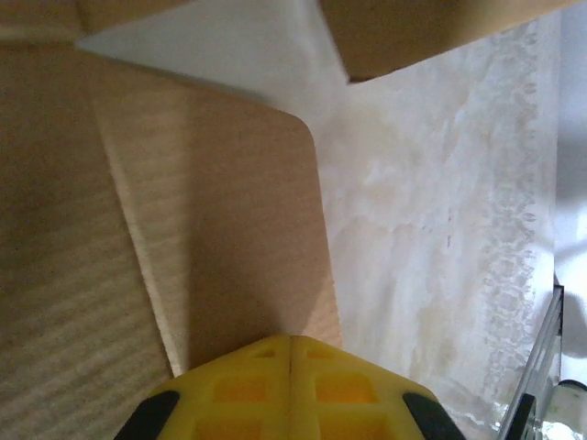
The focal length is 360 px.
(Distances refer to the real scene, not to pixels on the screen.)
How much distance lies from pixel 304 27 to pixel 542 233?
38.5 cm

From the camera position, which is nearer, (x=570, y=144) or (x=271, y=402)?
(x=271, y=402)

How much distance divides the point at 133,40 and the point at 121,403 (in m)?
0.07

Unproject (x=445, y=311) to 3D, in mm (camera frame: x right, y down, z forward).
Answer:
(85, 48, 194)

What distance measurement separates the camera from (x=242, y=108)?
0.08m

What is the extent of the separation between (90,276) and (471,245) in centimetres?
21.2

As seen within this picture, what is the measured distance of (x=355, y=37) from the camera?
11.0 cm

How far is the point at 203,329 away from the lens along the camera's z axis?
7.9cm

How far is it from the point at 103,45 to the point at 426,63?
13.8 cm

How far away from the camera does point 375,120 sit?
0.13 m

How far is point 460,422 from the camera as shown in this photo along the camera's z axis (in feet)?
0.75

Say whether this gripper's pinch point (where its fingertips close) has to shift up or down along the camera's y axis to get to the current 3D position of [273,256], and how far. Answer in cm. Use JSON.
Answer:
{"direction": "up", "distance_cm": 2.6}

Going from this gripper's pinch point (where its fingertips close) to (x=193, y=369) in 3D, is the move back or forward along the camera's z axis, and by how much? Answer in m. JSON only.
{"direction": "back", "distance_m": 0.022}

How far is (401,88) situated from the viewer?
5.64 inches

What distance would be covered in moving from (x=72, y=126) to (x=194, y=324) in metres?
0.04

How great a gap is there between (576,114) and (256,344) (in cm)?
53.6

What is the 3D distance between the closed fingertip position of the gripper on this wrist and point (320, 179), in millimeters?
52

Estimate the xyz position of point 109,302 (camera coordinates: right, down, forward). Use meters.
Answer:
(-0.033, 0.015, 0.066)

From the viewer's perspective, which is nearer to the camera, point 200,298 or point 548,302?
point 200,298

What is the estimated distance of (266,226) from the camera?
89 millimetres

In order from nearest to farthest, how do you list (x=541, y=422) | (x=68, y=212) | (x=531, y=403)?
(x=68, y=212) < (x=531, y=403) < (x=541, y=422)

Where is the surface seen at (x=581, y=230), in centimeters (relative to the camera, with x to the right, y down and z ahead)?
(39.3, 1.0, 47.8)

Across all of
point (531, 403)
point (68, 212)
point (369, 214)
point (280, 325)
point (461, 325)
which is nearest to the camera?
point (68, 212)

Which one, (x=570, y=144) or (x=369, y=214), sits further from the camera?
(x=570, y=144)

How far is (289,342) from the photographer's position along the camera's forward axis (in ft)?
0.28

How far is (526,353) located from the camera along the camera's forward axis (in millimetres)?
367

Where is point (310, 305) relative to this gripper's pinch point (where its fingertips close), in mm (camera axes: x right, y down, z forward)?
(6, -11, 7)
